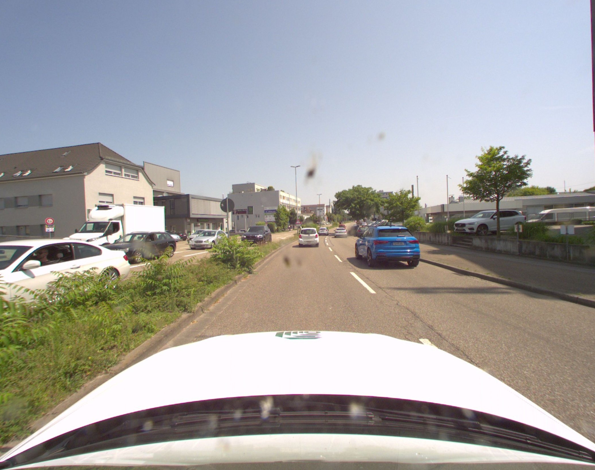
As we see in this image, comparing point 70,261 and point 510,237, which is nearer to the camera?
point 70,261

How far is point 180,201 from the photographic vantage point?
4463 centimetres

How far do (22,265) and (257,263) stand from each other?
7.19 metres

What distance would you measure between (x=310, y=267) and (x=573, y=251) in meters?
9.04

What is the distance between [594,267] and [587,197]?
49053 mm

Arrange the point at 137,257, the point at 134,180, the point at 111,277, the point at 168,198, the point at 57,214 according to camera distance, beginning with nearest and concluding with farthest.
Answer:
the point at 111,277, the point at 137,257, the point at 57,214, the point at 134,180, the point at 168,198

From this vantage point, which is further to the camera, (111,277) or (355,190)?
(355,190)

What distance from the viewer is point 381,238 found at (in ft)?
32.2

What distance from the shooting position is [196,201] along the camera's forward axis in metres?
46.4

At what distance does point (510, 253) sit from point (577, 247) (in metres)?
3.16

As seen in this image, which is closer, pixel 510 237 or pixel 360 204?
pixel 510 237

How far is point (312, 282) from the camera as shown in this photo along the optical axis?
780 centimetres

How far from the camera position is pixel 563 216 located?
32.2 m

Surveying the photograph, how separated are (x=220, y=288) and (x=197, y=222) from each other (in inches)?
1772

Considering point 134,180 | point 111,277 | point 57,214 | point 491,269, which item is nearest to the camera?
point 111,277

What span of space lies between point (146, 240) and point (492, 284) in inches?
539

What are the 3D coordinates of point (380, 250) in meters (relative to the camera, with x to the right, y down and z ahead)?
(2.88, 0.54, 9.75)

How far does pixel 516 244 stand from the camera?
12.3 m

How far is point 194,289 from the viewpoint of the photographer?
16.5ft

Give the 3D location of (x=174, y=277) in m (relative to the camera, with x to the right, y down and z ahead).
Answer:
(-2.44, 0.82, 5.48)

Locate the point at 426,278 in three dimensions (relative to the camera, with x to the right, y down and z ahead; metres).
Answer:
(3.67, 1.22, 7.99)

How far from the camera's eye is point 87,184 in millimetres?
28748

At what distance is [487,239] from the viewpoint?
46.9 ft
